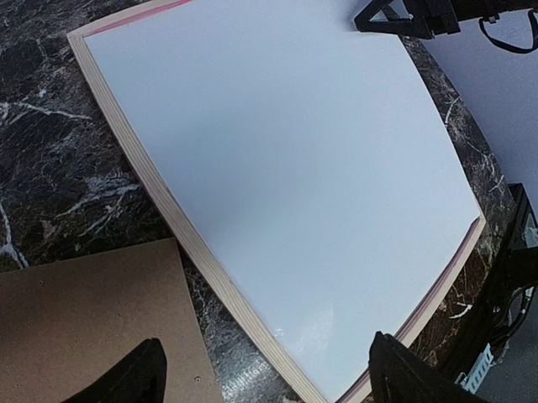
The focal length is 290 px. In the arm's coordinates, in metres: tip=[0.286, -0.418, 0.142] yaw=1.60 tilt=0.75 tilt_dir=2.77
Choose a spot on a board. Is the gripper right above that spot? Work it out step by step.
Board: pixel (311, 188)
Where the gripper would land: (212, 314)
Error right in the image ≈ 0.087 m
Error up in the image ≈ 0.106 m
Image right, in the arm's axes = (cos(yaw), sin(yaw)) = (cos(1.60), sin(1.60)) = (-0.029, 1.000)
Image up, in the arm's axes = (-sin(yaw), cos(yaw)) = (-1.000, -0.029)
Move = error right × image right + error up × image up = 0.087 × (-0.029, 1.000) + 0.106 × (-1.000, -0.029) = (-0.109, 0.084) m
New position = tip + move = (0.286, -0.418) + (-0.109, 0.084) = (0.177, -0.334) m
Length of the move = √((-0.109)² + 0.084²) = 0.138 m
Lined up (within 0.02 m)? 0.138 ≥ 0.02, so no
